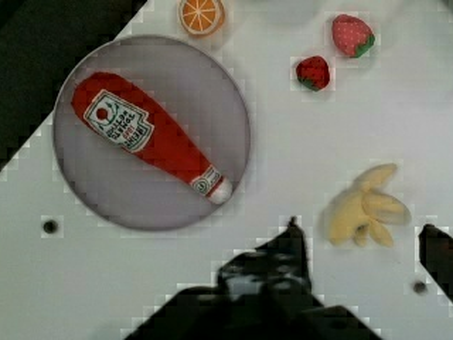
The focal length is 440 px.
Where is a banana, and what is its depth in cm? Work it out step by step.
Location: (363, 207)
Opposite edges: (320, 223), (399, 201)
Span in pixels = √((399 − 320)² + (223 − 201)²) = 82 px
Real span ≈ 10.6 cm
Depth = focal length × real span ÷ span in pixels = 440 × 10.6 ÷ 82 = 56.9 cm
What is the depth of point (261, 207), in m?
0.566
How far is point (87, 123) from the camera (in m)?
0.509
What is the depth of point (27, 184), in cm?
56.1
